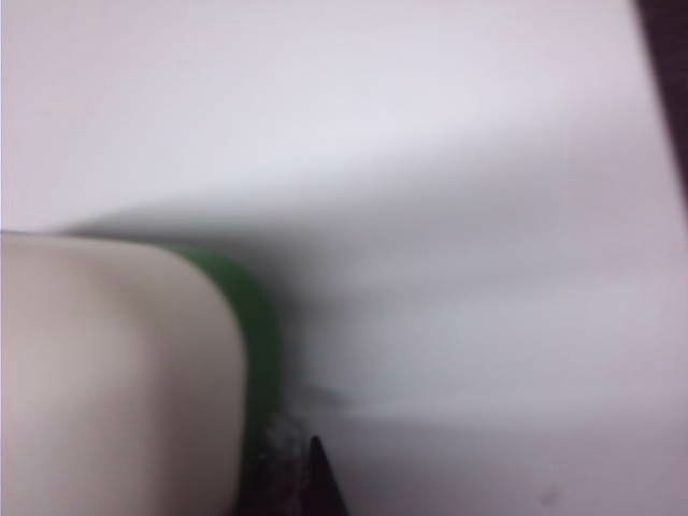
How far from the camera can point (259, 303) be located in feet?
0.363

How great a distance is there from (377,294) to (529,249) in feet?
0.114

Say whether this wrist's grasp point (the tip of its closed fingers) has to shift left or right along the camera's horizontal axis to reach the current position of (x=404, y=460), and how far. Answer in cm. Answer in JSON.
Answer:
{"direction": "right", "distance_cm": 2.2}

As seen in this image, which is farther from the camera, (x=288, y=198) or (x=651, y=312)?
(x=288, y=198)

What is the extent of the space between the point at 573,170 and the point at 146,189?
0.345 ft

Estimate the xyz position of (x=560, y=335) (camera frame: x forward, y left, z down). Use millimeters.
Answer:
(103, -44, 17)

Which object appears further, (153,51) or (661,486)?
(153,51)

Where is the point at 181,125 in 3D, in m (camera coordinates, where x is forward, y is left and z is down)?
(0.128, 0.044, -0.034)

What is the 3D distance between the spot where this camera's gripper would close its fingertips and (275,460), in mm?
9

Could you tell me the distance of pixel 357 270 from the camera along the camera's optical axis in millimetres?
116

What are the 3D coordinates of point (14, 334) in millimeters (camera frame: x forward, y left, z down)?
(68, 46, 11)

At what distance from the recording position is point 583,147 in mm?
101

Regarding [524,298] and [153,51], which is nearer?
[524,298]

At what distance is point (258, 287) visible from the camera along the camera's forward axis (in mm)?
114

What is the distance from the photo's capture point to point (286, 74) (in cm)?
11.9

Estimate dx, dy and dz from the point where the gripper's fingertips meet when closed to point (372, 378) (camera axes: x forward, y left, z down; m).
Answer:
(0.019, -0.014, -0.008)

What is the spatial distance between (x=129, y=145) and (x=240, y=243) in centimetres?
4.2

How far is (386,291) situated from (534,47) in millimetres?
61

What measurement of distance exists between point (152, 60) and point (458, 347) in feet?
0.352

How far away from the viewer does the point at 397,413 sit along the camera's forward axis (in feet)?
0.373

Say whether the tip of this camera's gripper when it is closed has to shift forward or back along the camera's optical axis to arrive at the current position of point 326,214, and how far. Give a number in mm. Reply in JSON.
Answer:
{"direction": "forward", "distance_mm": 22}

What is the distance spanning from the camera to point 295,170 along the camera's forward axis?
0.392 ft

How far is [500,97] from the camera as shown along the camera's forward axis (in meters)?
0.106

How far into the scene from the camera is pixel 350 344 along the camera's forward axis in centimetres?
11.7

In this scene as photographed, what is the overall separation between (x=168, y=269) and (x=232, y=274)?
0.020 m
